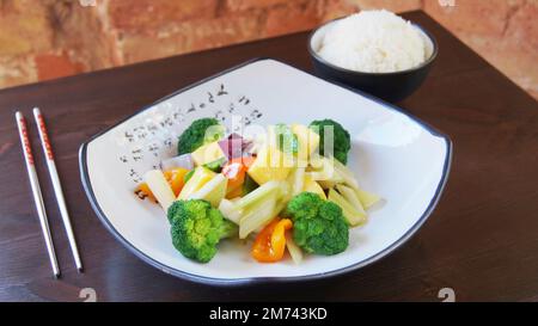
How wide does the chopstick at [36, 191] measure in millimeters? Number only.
6
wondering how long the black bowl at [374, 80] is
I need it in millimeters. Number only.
100
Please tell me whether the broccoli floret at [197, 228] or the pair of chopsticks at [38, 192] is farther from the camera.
pair of chopsticks
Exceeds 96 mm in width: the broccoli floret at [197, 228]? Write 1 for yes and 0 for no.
0
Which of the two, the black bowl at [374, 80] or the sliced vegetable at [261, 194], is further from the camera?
black bowl
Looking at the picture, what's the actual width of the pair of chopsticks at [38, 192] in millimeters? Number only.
23
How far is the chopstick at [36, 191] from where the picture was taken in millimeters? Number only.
720
